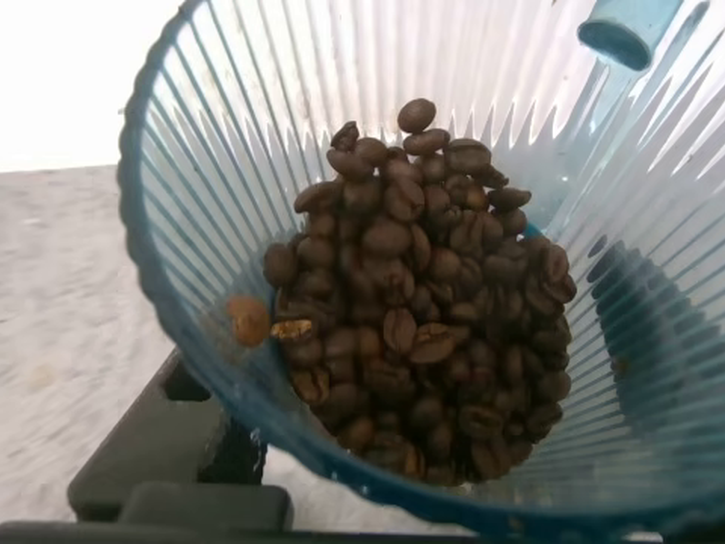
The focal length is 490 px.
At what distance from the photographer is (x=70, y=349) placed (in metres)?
0.271

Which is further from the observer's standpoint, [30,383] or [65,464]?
[30,383]

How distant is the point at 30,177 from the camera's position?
32.9cm

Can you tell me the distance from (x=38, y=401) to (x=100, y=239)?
0.312 feet

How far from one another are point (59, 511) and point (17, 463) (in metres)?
0.033

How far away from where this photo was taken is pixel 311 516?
0.222m

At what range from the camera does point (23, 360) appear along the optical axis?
0.271 m

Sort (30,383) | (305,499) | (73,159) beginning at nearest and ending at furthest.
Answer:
(305,499), (30,383), (73,159)

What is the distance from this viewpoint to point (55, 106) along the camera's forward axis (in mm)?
292

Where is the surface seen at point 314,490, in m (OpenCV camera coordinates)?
(-0.022, 0.101, 0.228)

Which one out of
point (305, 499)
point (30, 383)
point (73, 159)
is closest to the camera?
point (305, 499)

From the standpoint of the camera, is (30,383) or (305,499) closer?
(305,499)

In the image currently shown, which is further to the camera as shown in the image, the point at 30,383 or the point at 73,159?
the point at 73,159

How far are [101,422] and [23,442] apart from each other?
37 mm

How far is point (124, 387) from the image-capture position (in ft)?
0.851

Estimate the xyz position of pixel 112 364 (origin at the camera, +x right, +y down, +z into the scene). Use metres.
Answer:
(-0.129, 0.048, 0.265)

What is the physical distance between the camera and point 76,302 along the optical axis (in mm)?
284

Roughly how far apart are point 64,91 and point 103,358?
14.9cm

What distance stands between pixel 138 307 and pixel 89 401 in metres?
0.053

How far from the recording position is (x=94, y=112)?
29.7cm

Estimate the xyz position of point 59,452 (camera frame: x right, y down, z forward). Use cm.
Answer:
(-14.5, 8.7, 24.7)

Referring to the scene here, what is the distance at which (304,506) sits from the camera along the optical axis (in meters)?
0.224

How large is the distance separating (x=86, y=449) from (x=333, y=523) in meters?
0.125
